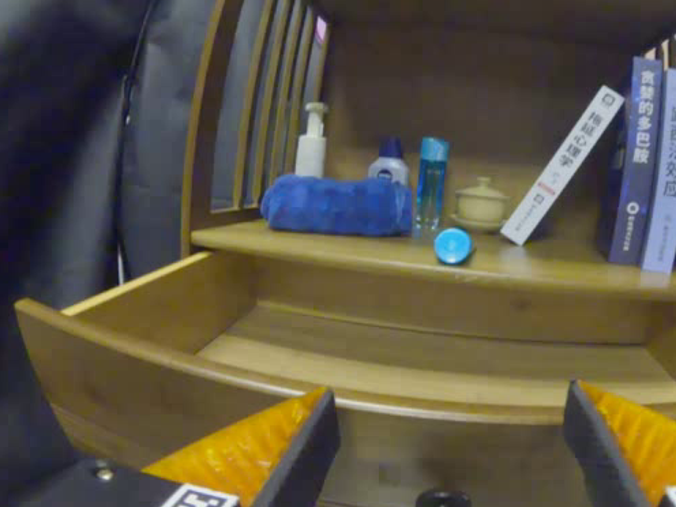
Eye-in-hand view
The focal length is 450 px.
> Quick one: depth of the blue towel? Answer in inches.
18.9 inches
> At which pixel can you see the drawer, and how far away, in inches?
(444,357), 17.1 inches
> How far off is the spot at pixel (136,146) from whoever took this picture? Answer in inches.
29.4 inches
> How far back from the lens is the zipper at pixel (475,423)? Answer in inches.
no zipper visible
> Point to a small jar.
(481,202)
